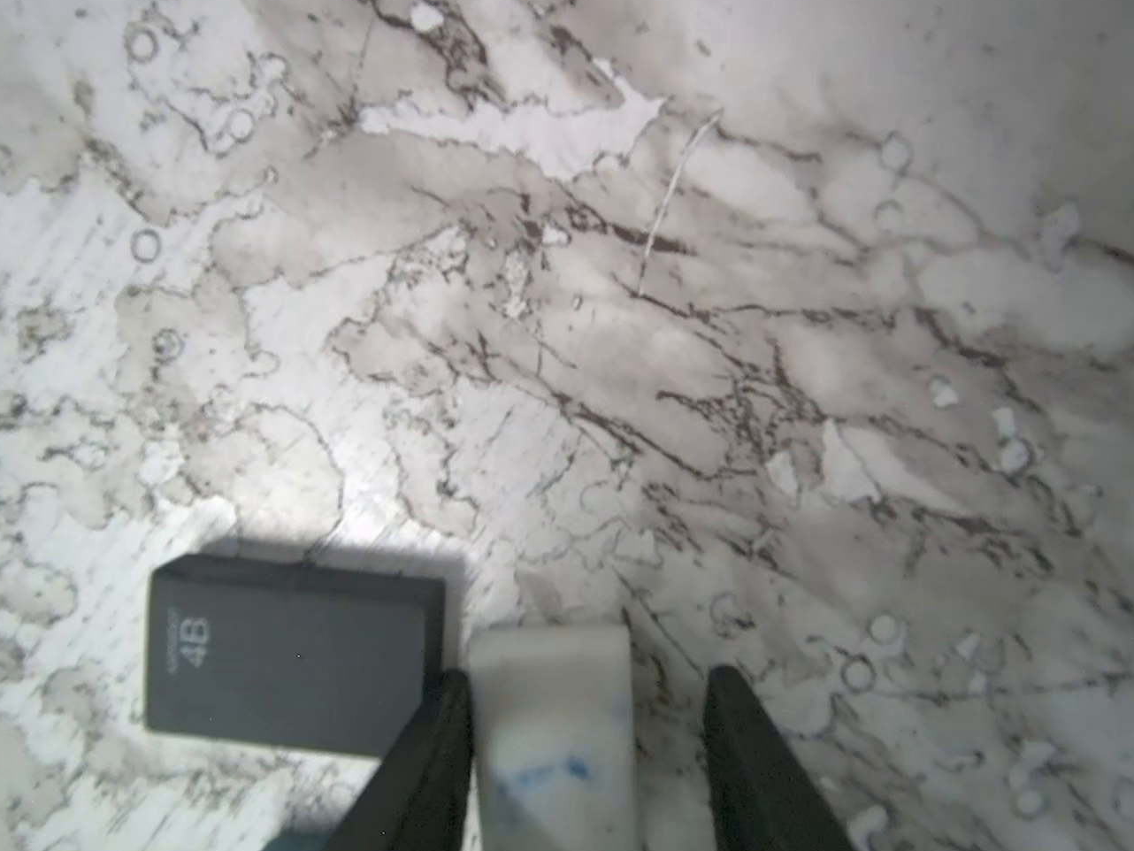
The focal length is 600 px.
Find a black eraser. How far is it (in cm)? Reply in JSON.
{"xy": [290, 653], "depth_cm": 9.2}
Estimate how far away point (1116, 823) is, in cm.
9.3
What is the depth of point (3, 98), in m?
0.10
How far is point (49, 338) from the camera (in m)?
0.10
